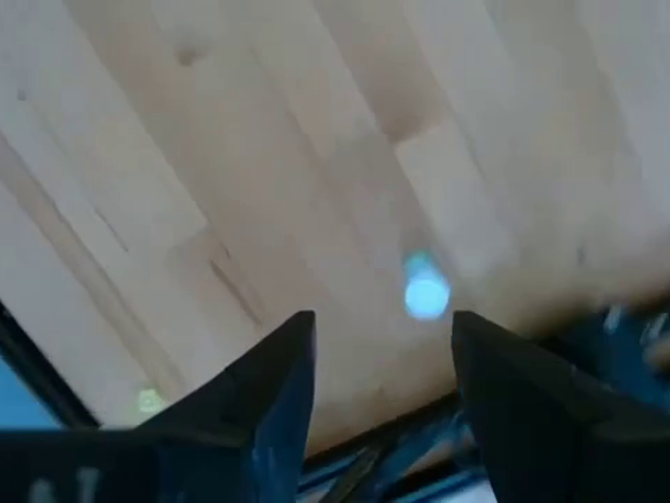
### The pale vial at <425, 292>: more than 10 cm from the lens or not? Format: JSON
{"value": true}

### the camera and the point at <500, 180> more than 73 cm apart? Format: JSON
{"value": false}

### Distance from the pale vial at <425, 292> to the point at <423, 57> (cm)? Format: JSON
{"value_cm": 15.7}

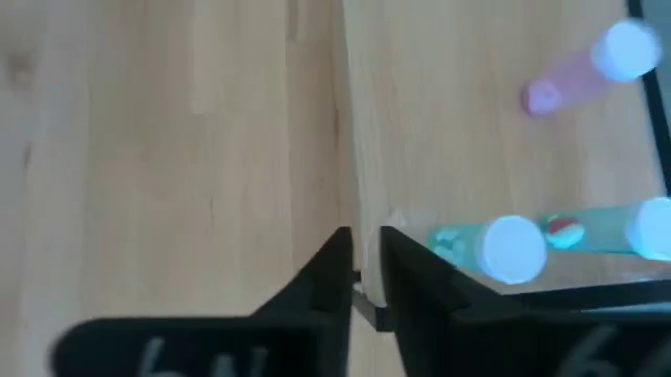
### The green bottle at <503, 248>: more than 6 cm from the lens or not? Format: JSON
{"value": true}

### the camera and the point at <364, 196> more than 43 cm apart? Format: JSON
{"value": false}

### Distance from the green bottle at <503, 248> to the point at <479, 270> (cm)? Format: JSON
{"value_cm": 1.6}

